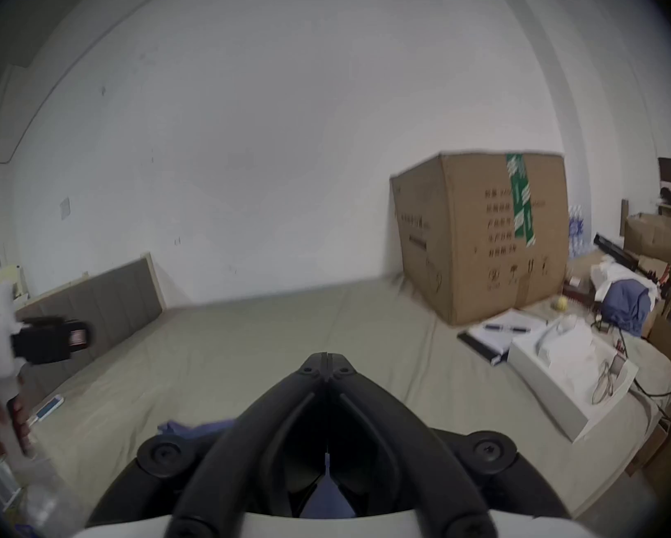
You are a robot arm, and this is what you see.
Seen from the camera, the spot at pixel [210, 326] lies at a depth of 92.7 cm.
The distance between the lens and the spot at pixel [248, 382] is 54.9 cm.
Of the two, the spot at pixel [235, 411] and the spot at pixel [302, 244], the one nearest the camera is the spot at pixel [235, 411].
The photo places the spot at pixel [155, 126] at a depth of 98.4 cm.
